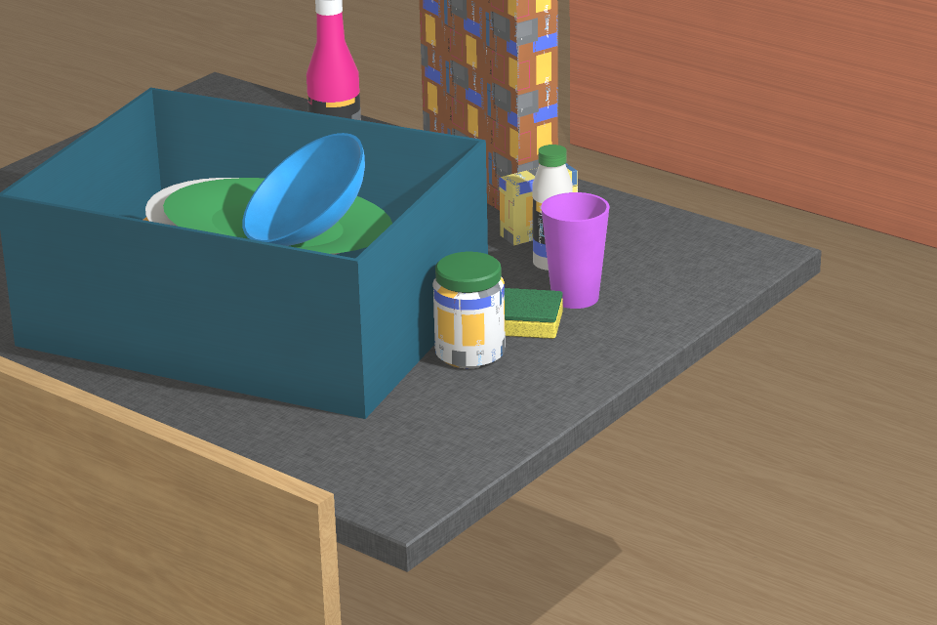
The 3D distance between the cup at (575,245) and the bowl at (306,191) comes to 0.3 meters.
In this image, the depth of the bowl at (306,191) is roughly 2.4 meters.
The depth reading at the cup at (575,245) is 2.4 meters.
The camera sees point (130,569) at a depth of 2.1 meters.
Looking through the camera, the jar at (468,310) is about 2.3 meters away.
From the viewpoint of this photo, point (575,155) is 4.6 meters away.
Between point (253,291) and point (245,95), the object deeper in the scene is point (245,95).
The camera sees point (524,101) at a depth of 2.6 meters.
